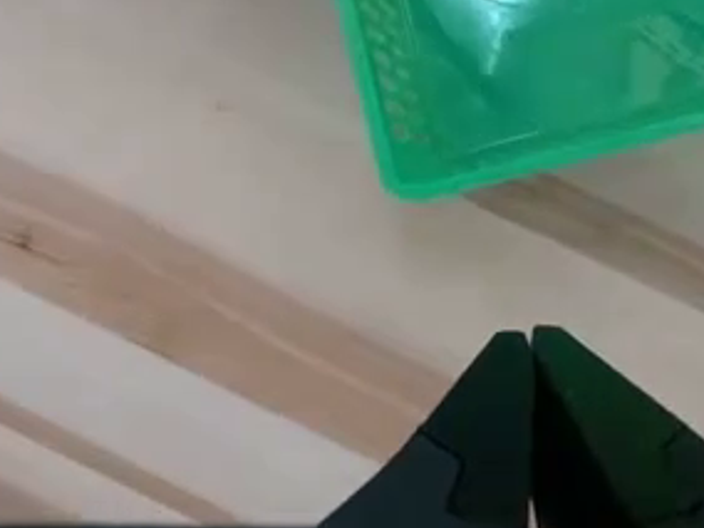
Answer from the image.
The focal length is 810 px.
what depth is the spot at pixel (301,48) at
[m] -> approximately 0.266 m
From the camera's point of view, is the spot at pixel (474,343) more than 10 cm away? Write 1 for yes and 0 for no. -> 1
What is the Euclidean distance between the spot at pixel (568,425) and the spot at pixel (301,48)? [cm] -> approximately 21.2 cm
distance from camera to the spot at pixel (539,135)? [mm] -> approximately 254 mm
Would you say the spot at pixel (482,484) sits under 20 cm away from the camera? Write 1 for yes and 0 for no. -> 1
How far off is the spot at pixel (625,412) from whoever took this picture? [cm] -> approximately 7.6 cm
